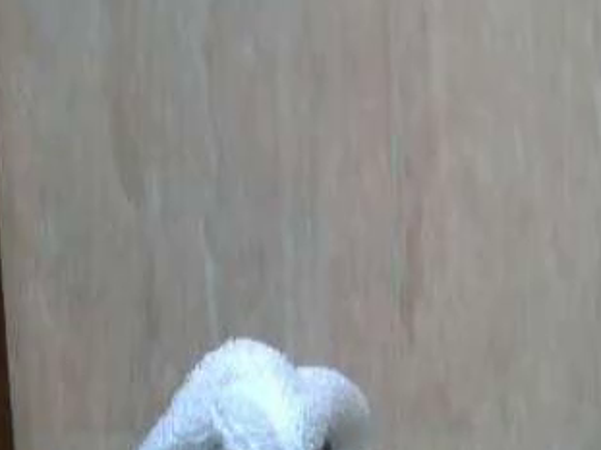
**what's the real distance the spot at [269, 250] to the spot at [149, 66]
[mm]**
109

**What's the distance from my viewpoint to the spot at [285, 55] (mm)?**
361

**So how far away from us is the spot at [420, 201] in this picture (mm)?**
361

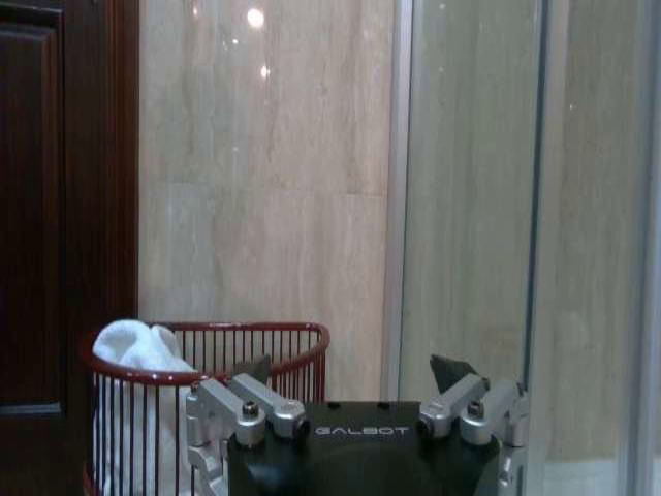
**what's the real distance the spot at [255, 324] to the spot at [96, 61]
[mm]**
555

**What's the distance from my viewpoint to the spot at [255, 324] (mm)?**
657

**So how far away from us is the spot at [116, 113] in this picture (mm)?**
626

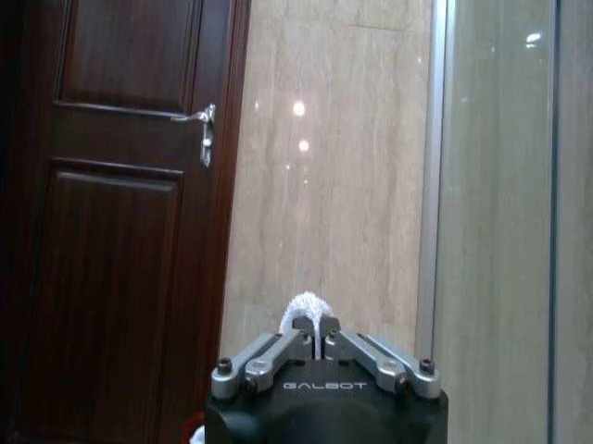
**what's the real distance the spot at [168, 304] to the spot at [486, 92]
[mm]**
920

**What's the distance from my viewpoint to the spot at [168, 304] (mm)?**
904

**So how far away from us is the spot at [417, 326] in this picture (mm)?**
755

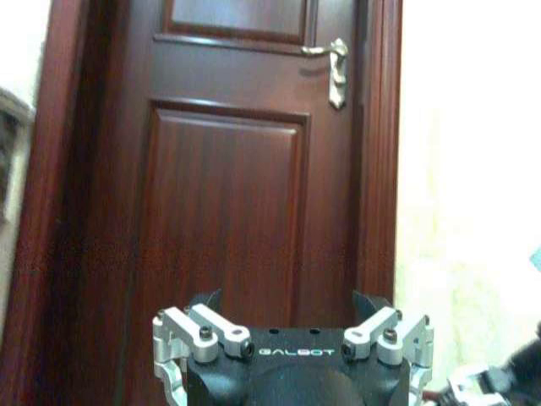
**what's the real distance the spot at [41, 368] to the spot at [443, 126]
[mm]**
1008

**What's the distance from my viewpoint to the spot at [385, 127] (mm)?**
630

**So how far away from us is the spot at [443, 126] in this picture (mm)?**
646

